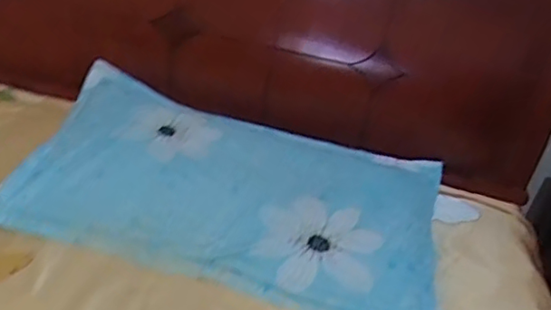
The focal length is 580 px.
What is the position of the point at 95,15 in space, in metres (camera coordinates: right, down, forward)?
(-0.378, -0.292, 1.200)

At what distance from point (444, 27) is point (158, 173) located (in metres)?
0.694

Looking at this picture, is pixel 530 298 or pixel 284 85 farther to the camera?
pixel 284 85

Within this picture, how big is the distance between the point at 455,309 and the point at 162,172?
1.712ft

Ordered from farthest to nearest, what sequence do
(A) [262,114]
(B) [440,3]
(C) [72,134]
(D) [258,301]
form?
(A) [262,114]
(B) [440,3]
(C) [72,134]
(D) [258,301]

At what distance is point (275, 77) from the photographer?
1223 millimetres

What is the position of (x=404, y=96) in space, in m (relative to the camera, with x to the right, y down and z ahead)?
(0.273, -0.124, 1.246)

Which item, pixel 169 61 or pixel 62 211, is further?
pixel 169 61

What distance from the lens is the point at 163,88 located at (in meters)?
1.299

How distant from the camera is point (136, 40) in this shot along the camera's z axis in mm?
1224

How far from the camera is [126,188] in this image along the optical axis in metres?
0.953

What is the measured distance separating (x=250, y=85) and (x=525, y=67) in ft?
1.976

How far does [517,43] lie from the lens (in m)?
1.251

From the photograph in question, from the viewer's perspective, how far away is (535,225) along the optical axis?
46.37 inches

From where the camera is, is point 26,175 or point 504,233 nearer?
point 26,175

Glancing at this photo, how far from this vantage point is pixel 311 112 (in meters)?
1.307

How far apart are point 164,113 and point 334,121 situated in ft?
1.363

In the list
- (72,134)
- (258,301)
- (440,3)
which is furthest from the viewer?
(440,3)

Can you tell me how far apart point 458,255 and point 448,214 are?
4.18 inches

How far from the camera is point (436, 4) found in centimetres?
119.1

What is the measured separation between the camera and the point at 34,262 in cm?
86.3

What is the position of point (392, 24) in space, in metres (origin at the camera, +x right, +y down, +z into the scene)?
(0.253, -0.283, 1.263)

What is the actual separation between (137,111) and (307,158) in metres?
0.336
